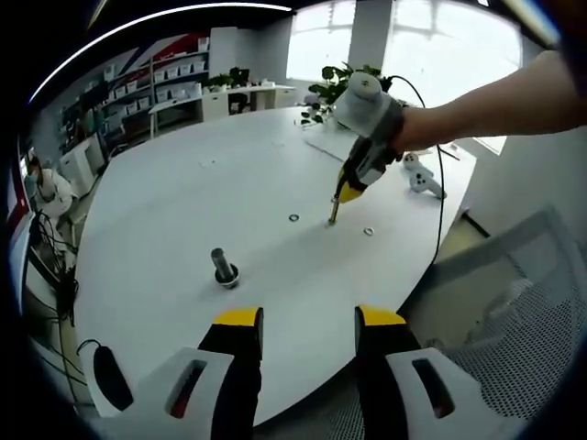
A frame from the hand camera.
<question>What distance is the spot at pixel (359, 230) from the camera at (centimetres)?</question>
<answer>37.2cm</answer>
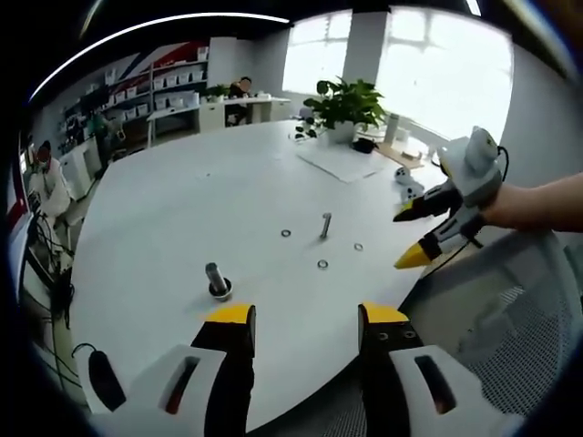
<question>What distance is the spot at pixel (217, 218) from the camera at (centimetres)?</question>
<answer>39.2cm</answer>
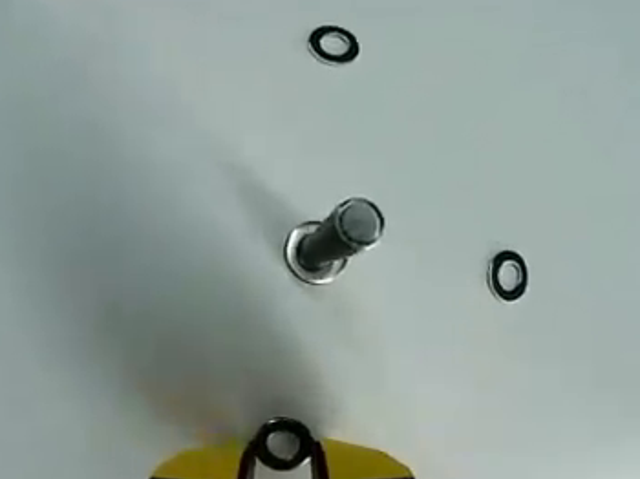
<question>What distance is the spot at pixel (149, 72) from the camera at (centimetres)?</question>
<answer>12.7cm</answer>
